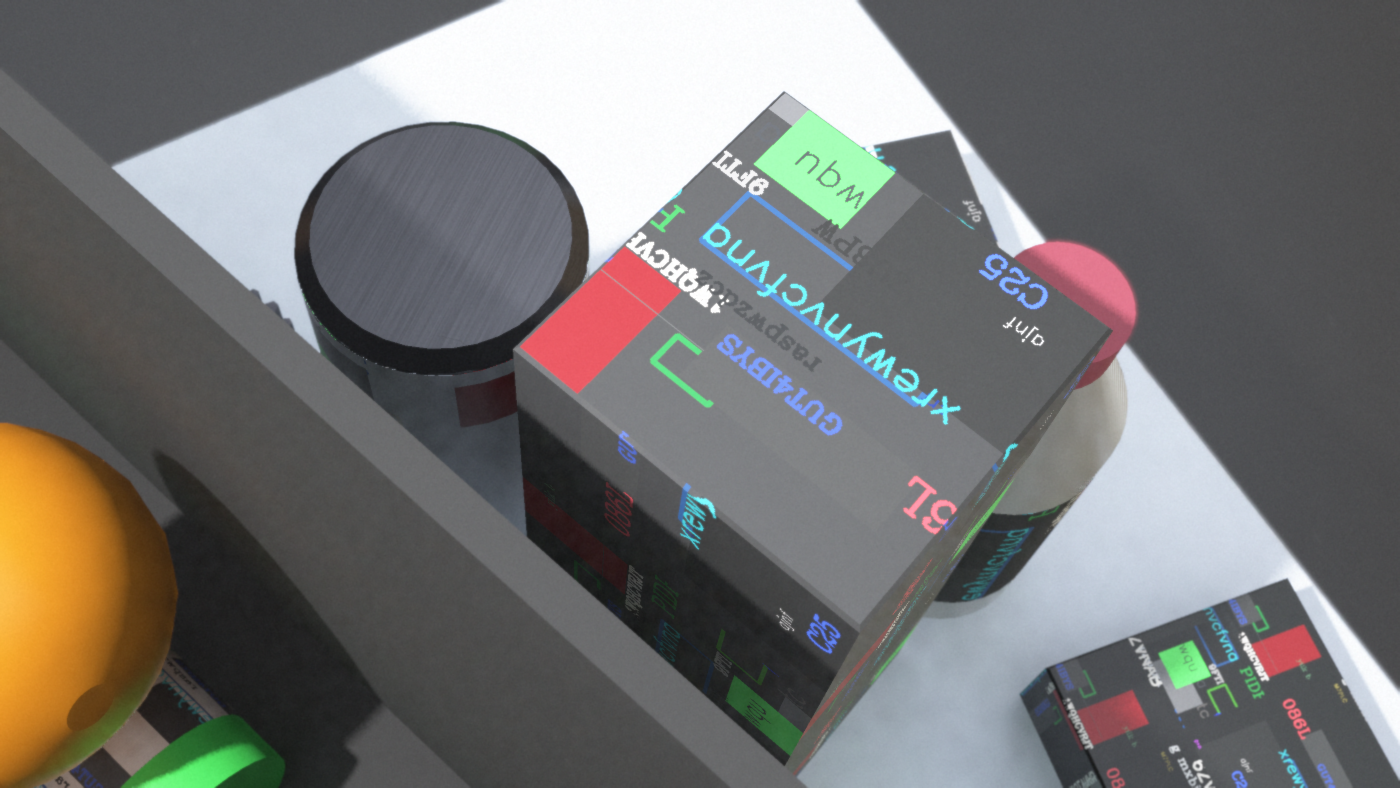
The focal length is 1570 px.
Question: The spot at pixel x=336, y=343 is how far from the can at x=442, y=284?
Answer: 27 mm

Question: Quick one: the can at x=442, y=284 or the box at x=788, y=420, which is farther out from the camera?
Answer: the can

Question: Determine whether the spot at pixel x=2, y=308 or the spot at pixel x=136, y=631 is closer to the camera.
Answer: the spot at pixel x=136, y=631

Question: what depth is the spot at pixel x=22, y=731 at
Answer: 310 mm

Question: What is the distance between the camera and the spot at pixel x=776, y=701?
Answer: 297 mm

Question: What's the depth of the spot at pixel x=837, y=533 in this frame?
Answer: 247 mm

Question: Would the spot at pixel x=336, y=343 be more than 600 mm from the camera in this shot?
Answer: no

